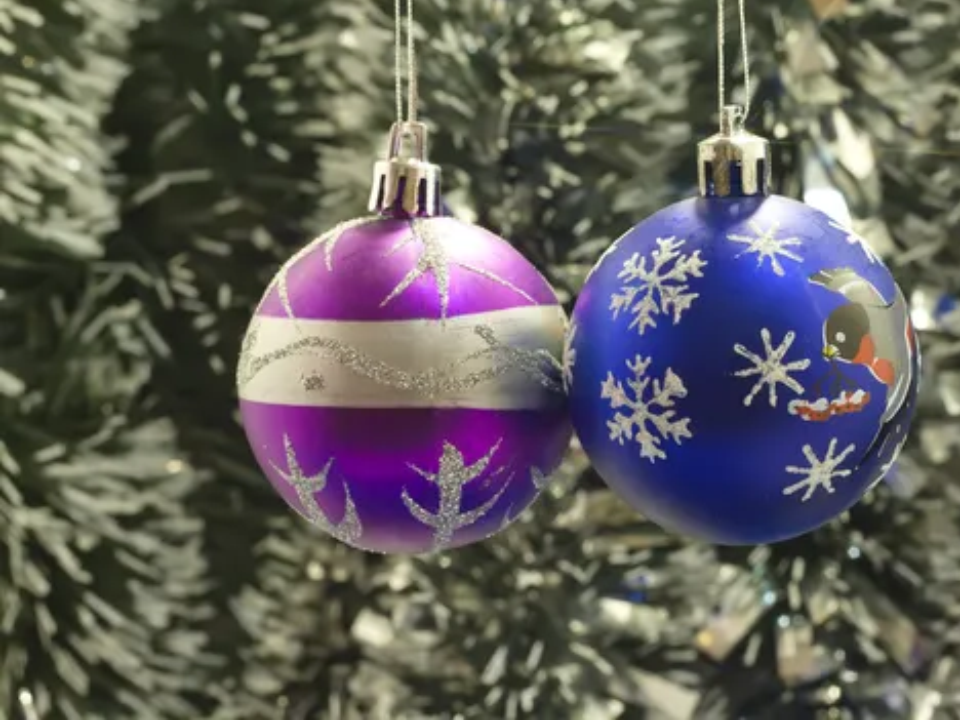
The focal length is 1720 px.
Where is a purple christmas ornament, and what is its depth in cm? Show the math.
Pixel: (407, 372)
Endpoints: (403, 130), (411, 552)
Apparent size = sqrt((411 - 403)^2 + (552 - 130)^2) = 422 px
True size ≈ 7.5 cm
Distance from the camera = focal length * true size / apparent size = 1720 * 7.5 / 422 = 30.6 cm
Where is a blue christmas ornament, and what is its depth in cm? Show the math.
Pixel: (741, 360)
Endpoints: (725, 113), (753, 540)
Apparent size = sqrt((753 - 725)^2 + (540 - 113)^2) = 428 px
True size ≈ 7.3 cm
Distance from the camera = focal length * true size / apparent size = 1720 * 7.3 / 428 = 29.3 cm
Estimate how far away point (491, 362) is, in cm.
30.4
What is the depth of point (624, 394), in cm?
29.5
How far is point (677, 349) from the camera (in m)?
0.290
